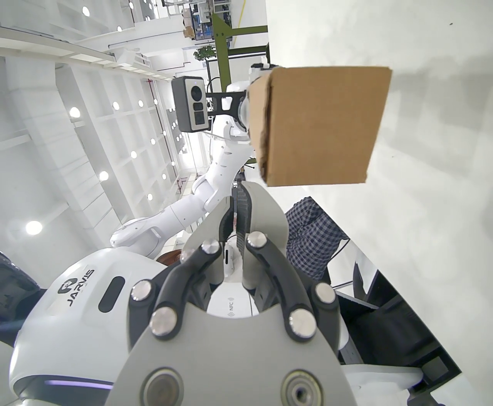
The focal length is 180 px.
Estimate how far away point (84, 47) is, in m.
3.429
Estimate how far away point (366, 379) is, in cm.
33.5
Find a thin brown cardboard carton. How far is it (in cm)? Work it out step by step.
Location: (314, 123)
Edges: (319, 67), (321, 184)
Apparent size = √((321 − 319)² + (184 − 67)²) = 117 px
Actual size ≈ 9.3 cm
Distance from the camera = focal length × actual size / apparent size = 180 × 9.3 / 117 = 14.3 cm
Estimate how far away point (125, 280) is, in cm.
34.4
